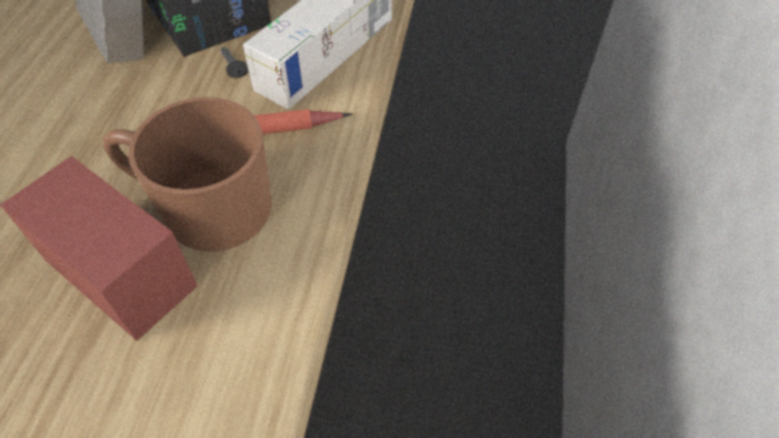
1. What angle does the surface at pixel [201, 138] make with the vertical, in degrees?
3
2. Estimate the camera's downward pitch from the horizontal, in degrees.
54
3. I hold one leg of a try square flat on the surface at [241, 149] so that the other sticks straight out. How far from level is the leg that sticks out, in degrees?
3
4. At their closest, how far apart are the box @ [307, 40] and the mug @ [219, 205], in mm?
67
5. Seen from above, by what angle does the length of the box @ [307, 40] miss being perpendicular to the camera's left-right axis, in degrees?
35
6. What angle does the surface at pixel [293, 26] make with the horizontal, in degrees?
0
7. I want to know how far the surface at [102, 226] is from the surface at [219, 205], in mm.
67
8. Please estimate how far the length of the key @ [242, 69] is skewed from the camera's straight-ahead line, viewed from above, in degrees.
40
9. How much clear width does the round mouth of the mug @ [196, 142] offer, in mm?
76
